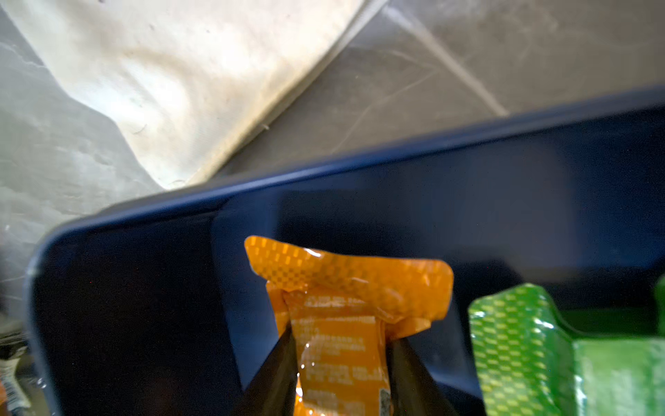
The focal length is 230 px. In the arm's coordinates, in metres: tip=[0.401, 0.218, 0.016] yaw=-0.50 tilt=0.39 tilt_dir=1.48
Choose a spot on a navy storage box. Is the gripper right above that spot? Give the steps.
Navy storage box: at (532, 197)
Where the gripper would land: (338, 342)
Error right in the image ≈ 0.071 m
Error up in the image ≈ 0.056 m
Image right, in the arm's axes = (cos(yaw), sin(yaw)) = (cos(-0.50), sin(-0.50)) = (0.878, -0.479)
Image up, in the arm's axes = (-sin(yaw), cos(yaw)) = (0.479, 0.878)
Move = error right · image right + error up · image up = 0.071 · (0.878, -0.479) + 0.056 · (0.479, 0.878) = (0.089, 0.015) m
Target = tip + move = (0.401, 0.218) + (0.089, 0.015) = (0.490, 0.233) m
Length of the move = √(0.089² + 0.015²) = 0.090 m
Lined up (within 0.02 m)? 0.090 ≥ 0.02, so no
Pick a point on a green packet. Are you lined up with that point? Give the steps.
Green packet: at (548, 369)
Where the gripper would land: (338, 342)
Error right in the image ≈ 0.071 m
Error up in the image ≈ 0.004 m
Image right, in the arm's axes = (cos(yaw), sin(yaw)) = (cos(-0.50), sin(-0.50)) = (0.878, -0.479)
Image up, in the arm's axes = (-sin(yaw), cos(yaw)) = (0.479, 0.878)
Move = error right · image right + error up · image up = 0.071 · (0.878, -0.479) + 0.004 · (0.479, 0.878) = (0.064, -0.030) m
Target = tip + move = (0.401, 0.218) + (0.064, -0.030) = (0.465, 0.188) m
Length of the move = √(0.064² + (-0.030)²) = 0.071 m
Lined up (within 0.02 m)? 0.071 ≥ 0.02, so no
